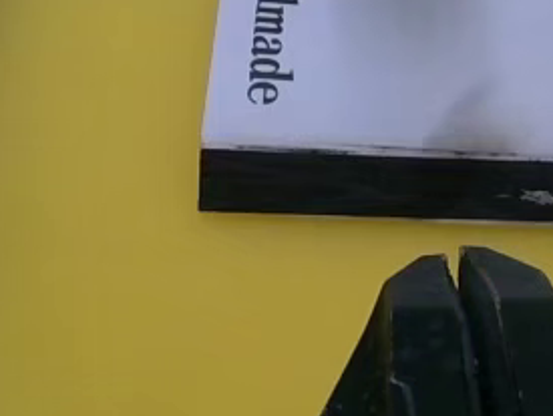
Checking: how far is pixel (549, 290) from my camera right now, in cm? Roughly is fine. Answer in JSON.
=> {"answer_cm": 8}
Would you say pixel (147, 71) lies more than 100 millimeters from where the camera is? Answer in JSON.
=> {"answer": true}
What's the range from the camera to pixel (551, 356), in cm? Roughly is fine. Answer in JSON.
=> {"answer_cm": 7}
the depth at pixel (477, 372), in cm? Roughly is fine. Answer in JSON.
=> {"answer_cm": 7}
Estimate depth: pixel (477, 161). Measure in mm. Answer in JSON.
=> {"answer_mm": 138}
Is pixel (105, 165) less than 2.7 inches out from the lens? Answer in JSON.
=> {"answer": false}
